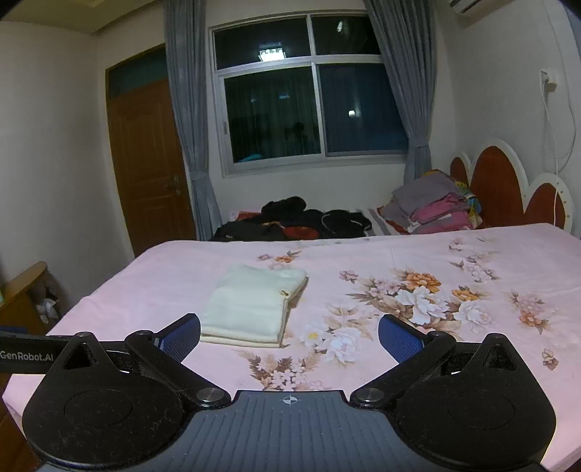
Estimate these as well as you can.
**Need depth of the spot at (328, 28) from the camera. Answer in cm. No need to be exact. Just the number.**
175

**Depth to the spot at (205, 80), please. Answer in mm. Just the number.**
1930

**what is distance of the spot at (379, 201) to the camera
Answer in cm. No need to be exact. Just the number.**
224

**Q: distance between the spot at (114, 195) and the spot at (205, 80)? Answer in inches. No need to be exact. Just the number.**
58

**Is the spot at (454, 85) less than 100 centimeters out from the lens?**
no

